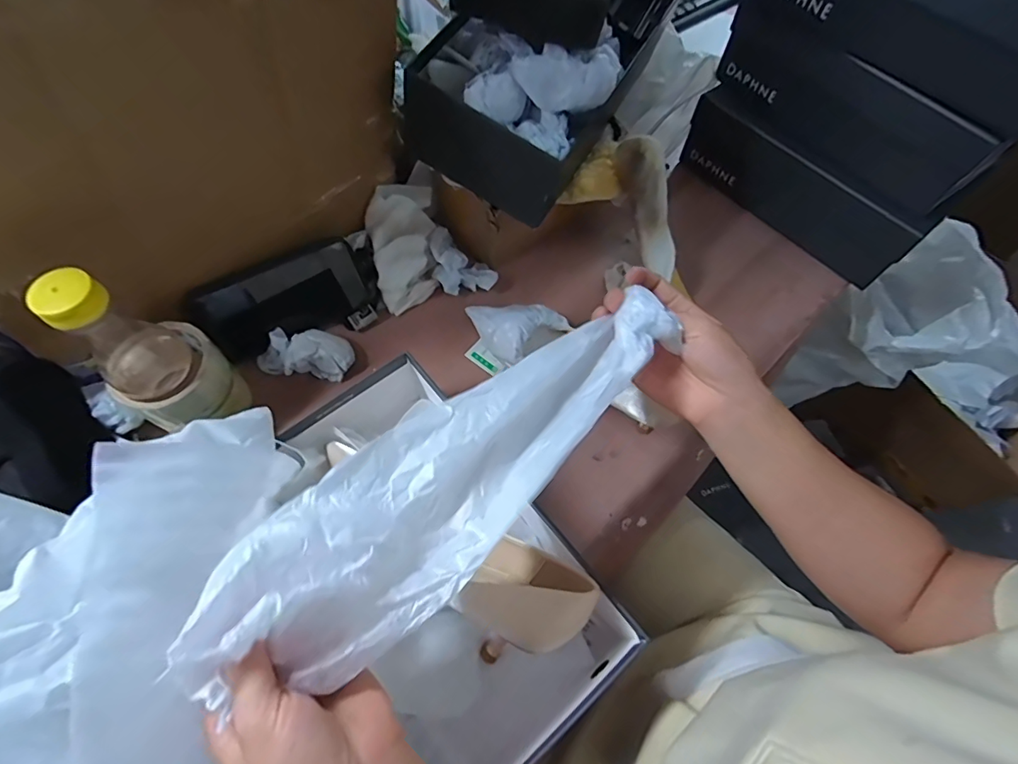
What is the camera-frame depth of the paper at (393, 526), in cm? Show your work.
Edge pixels: (188, 693), (673, 314)
Actual span parallel to the image plane ≈ 35.4 cm
Span in the image = √((673 - 188)² + (693 - 314)²) = 616 px
Focal length ≈ 490 px
Depth = focal length × actual span / span in the image = 490 × 35.4 / 616 = 28.2 cm
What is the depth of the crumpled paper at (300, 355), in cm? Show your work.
Edge pixels: (260, 354), (352, 366)
Actual span parallel to the image plane ≈ 9.6 cm
Span in the image = √((352 - 260)² + (366 - 354)²) = 93 px
Depth = focal length × actual span / span in the image = 490 × 9.6 / 93 = 50.6 cm
